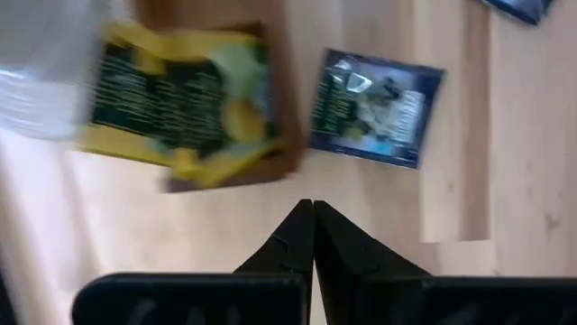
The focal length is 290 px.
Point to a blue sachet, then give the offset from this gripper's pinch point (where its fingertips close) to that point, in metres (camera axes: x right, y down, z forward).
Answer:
(374,107), offset (0.044, -0.056, 0.080)

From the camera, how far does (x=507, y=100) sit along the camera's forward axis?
7.09 inches

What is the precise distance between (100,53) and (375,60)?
15.2 centimetres

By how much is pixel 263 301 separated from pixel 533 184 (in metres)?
0.22

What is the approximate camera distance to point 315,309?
228 mm

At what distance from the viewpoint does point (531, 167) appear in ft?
0.61

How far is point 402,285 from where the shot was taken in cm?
4.3

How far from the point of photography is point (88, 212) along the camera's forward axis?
0.24m

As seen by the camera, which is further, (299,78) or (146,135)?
(299,78)

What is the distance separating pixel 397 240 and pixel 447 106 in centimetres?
9.7

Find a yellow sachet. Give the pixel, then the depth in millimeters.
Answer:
[172, 108], 141 millimeters

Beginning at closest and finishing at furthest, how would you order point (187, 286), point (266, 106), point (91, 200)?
point (187, 286) < point (266, 106) < point (91, 200)

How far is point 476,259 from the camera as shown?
7.97 inches

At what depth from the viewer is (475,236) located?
0.654 feet

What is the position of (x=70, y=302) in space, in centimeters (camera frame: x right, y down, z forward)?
(-19.7, 12.4, 25.9)

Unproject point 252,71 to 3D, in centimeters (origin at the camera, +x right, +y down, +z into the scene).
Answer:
(-2.0, -4.9, 15.5)

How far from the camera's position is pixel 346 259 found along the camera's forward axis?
65 millimetres

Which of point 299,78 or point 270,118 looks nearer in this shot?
point 270,118

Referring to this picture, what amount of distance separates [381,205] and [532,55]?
12.8 cm
